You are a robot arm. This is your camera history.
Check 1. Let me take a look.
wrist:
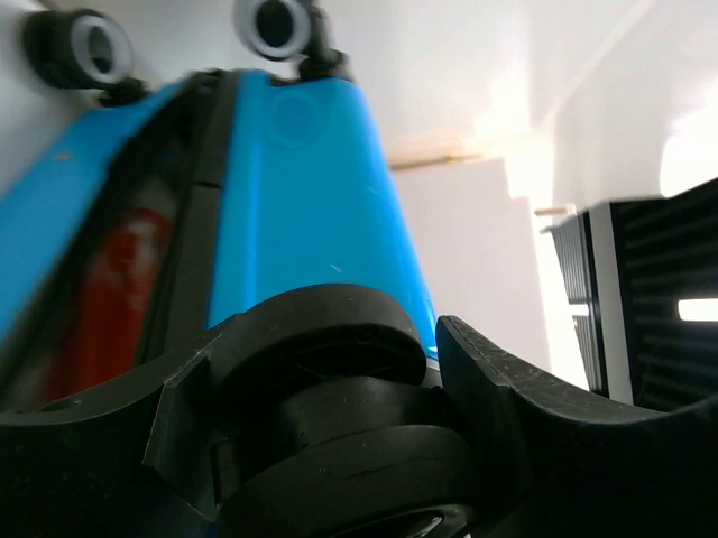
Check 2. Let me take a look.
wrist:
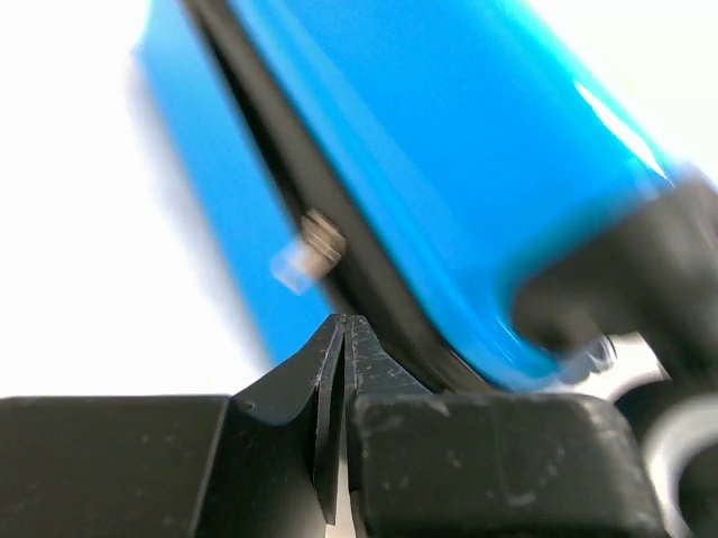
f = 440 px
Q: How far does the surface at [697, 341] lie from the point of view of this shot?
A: approximately 145 mm
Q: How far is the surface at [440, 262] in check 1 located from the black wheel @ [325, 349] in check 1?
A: approximately 735 mm
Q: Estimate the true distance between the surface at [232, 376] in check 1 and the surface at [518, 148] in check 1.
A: approximately 881 mm
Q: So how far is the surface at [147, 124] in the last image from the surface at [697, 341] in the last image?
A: approximately 366 mm
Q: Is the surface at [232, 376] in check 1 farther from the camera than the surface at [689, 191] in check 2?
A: no
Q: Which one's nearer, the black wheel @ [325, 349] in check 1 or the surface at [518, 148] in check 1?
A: the black wheel @ [325, 349] in check 1
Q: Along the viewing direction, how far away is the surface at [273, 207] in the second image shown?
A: approximately 233 mm
